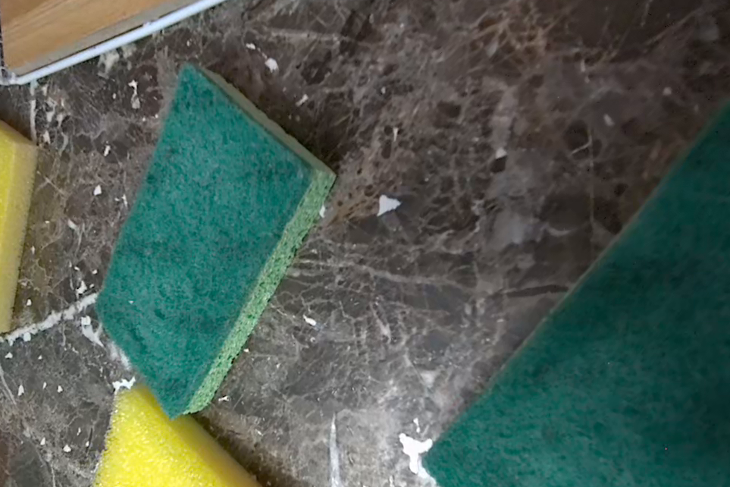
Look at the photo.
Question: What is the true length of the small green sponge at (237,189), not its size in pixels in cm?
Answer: 11.8

